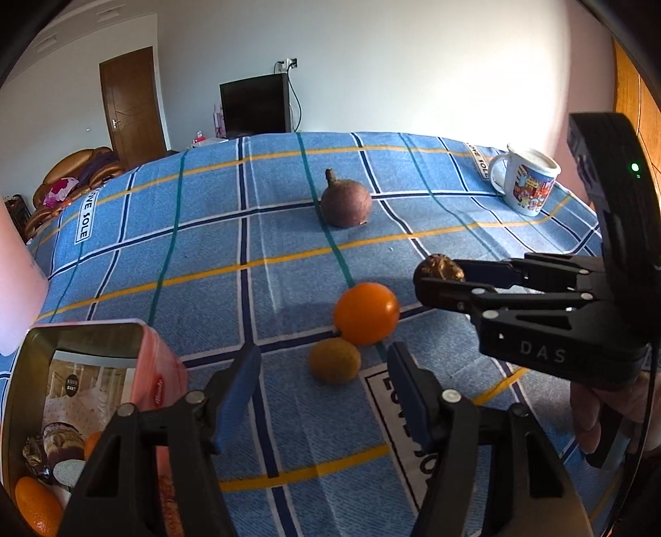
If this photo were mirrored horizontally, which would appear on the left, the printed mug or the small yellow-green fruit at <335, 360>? the printed mug
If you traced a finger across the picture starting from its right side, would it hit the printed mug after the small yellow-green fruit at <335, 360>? no
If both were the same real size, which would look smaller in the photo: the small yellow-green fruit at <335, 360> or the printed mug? the printed mug
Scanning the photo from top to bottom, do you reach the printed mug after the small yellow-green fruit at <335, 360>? no
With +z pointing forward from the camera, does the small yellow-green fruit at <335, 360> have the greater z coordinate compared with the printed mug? no
